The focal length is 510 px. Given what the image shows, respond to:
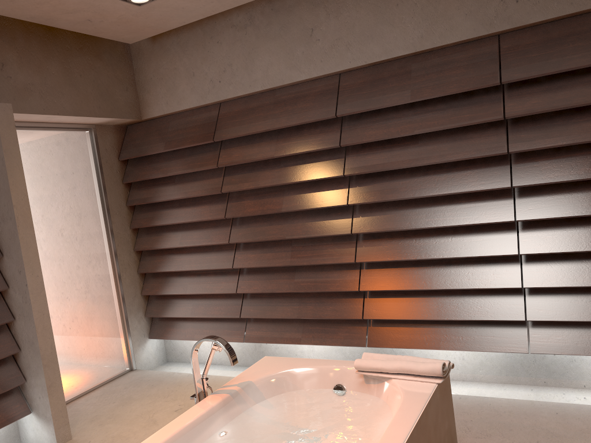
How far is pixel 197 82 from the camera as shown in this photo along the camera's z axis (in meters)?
3.82

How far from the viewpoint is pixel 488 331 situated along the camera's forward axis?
9.96 ft

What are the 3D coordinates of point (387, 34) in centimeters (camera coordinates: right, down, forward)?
(56, -114, 310)

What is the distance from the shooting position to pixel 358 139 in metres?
3.21

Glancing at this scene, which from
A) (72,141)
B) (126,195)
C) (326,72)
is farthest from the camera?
(126,195)

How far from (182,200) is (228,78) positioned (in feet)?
3.37

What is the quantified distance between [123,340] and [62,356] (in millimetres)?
558

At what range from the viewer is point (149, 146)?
4.07 meters

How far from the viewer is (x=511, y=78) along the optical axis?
2747 mm

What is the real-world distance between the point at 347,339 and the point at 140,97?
2479 millimetres

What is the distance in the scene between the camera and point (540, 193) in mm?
2819

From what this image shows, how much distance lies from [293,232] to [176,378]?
1.45 metres

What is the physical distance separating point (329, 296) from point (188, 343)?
1.50 metres

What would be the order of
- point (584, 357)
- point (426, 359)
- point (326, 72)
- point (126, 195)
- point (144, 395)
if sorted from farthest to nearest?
point (126, 195) > point (144, 395) > point (326, 72) > point (584, 357) > point (426, 359)

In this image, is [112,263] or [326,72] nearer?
[326,72]

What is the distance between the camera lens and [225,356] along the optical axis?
4.18 m

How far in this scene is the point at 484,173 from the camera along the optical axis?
2.92 m

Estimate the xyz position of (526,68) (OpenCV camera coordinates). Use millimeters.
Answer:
(1229, -817, 2728)

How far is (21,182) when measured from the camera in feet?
9.58

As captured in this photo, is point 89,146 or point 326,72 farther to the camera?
point 89,146

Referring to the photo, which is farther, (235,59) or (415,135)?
(235,59)

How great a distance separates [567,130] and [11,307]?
3265 millimetres

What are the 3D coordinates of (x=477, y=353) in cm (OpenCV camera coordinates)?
(114, 83, 321)
